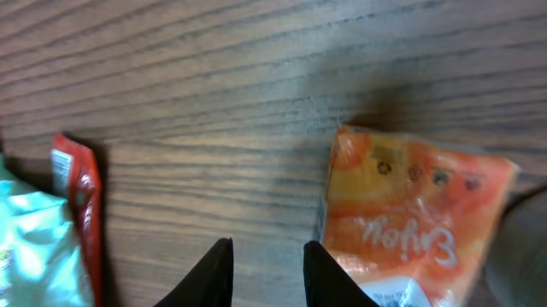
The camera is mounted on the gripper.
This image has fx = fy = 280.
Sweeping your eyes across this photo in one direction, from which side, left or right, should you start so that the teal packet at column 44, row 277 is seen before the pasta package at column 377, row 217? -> left
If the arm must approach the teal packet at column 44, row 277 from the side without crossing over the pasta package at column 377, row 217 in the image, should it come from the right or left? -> left
